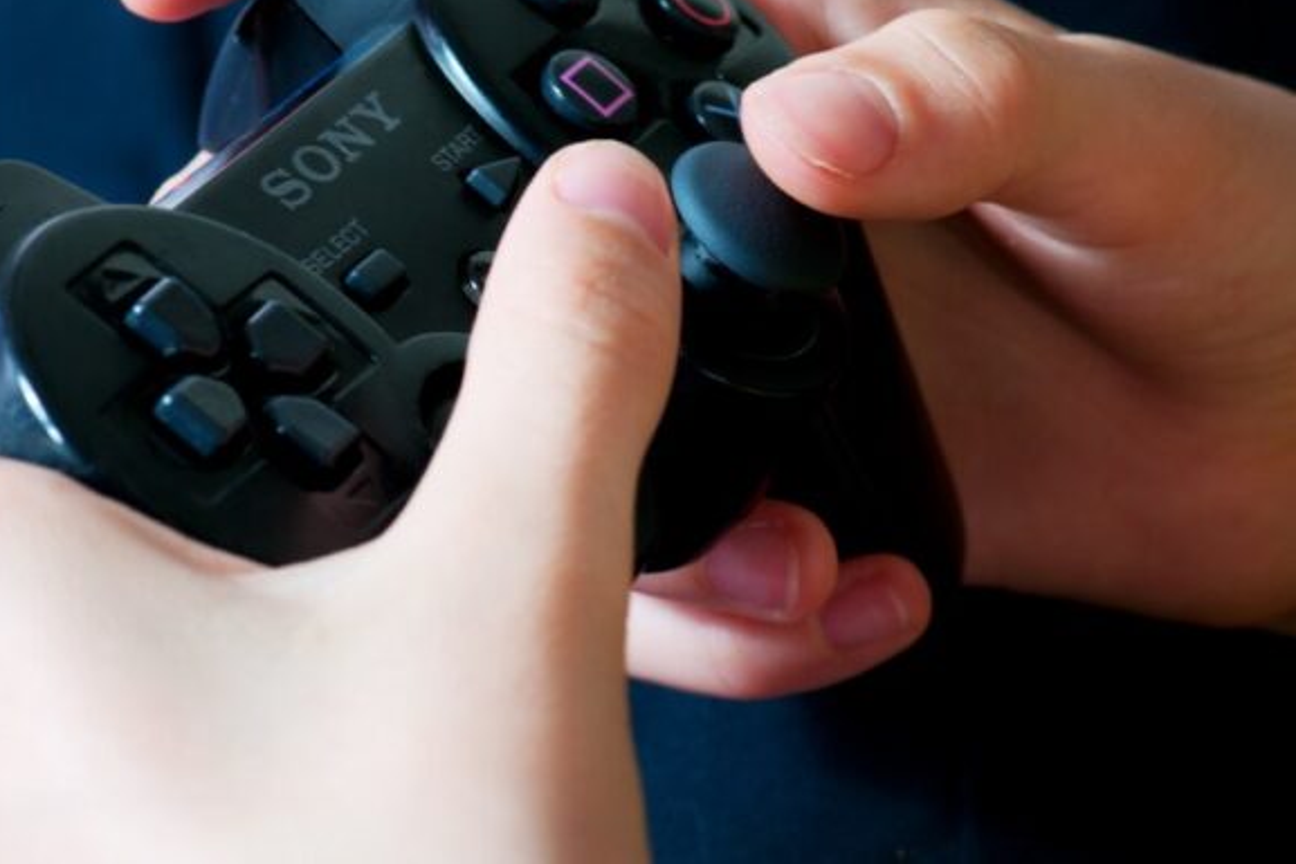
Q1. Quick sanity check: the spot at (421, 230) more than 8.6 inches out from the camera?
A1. Yes.

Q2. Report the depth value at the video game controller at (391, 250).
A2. 13.0 inches.

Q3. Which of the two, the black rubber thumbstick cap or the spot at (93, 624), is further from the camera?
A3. The black rubber thumbstick cap.

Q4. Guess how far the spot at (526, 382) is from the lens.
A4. 10.8 inches.

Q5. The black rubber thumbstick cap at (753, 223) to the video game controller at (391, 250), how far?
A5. 1.6 inches.

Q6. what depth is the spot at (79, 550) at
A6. 10.7 inches.

